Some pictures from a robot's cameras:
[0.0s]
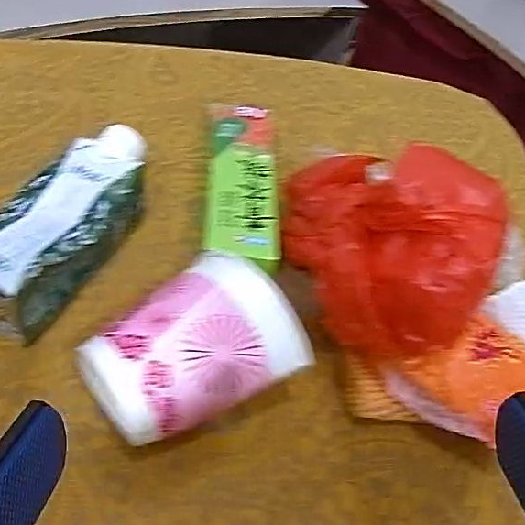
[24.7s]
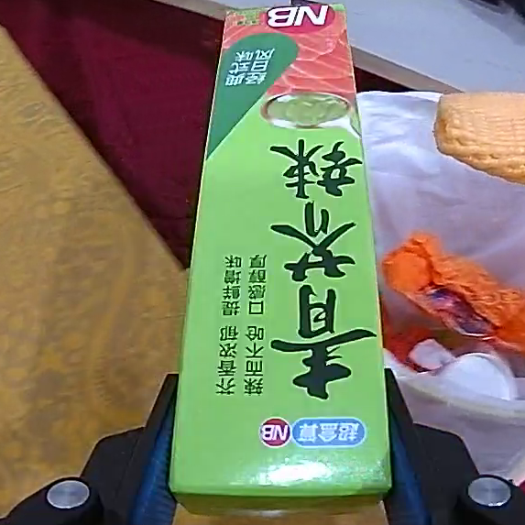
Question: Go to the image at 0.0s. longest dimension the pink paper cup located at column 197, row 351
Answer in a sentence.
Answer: My estimate is 93 mm.

